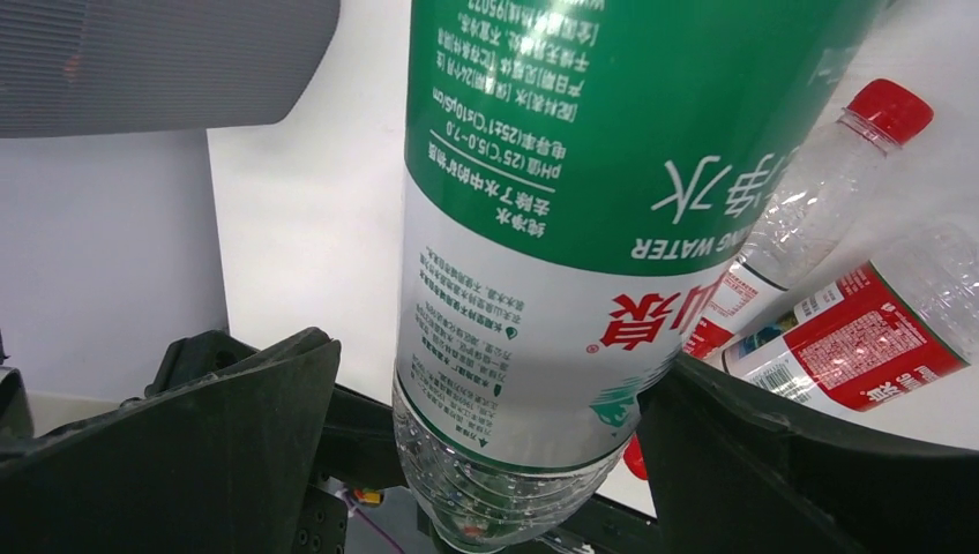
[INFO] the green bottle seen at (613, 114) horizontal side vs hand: Right
